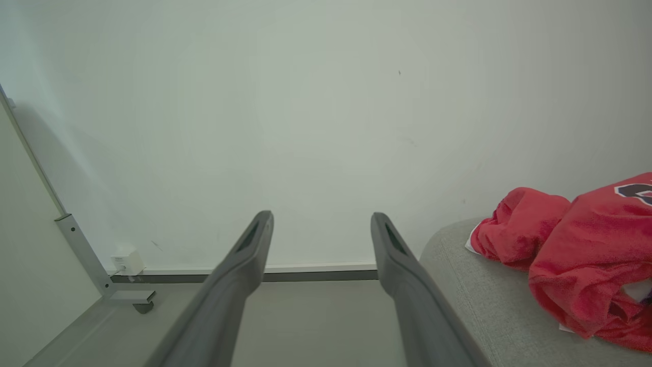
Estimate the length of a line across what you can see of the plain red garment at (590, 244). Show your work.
Actual size ≈ 12.3 cm
Endpoints: (590, 192), (590, 336)
Apparent size = 336 - 192 = 144 px
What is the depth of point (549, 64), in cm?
49.4
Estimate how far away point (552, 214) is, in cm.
24.5
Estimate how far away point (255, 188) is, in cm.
73.3
